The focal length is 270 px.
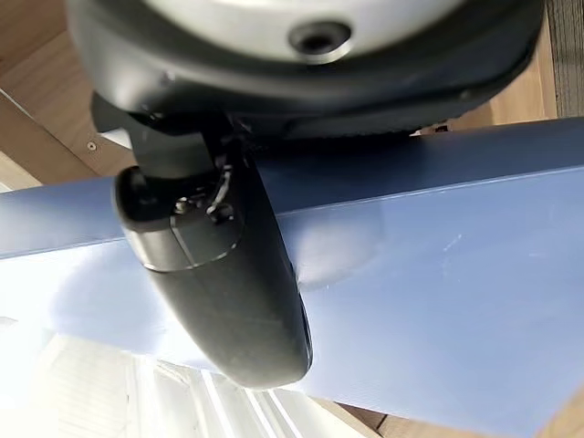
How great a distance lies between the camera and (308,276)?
105 millimetres

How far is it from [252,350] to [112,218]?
7.1cm

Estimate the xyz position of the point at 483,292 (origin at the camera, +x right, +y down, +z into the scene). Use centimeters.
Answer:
(7.6, 2.6, 11.0)

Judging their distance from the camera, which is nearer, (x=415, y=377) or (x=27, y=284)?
(x=27, y=284)

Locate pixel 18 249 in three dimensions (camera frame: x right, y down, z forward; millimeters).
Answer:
(-101, 8, 103)

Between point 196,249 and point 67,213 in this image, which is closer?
point 196,249

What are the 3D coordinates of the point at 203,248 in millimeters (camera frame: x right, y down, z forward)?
(-19, 5, 61)

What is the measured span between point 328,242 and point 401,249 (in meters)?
0.027

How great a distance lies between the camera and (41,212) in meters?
0.111

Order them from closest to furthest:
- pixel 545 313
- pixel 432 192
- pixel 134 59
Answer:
pixel 134 59 → pixel 432 192 → pixel 545 313

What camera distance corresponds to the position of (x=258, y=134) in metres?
0.066

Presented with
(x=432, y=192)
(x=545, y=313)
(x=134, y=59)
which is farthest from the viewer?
(x=545, y=313)

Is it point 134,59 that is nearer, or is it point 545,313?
point 134,59

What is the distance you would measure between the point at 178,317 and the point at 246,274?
0.023 meters

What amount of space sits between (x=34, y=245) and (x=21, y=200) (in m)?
0.032

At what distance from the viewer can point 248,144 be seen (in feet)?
0.223

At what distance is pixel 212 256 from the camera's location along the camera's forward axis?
63mm

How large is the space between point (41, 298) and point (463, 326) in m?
0.178

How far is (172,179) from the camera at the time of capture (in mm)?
64

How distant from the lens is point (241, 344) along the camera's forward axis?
8.0 centimetres

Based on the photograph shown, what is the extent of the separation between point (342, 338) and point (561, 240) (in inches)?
3.55

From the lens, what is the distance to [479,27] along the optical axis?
0.039 m

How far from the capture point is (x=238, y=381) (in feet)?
0.297
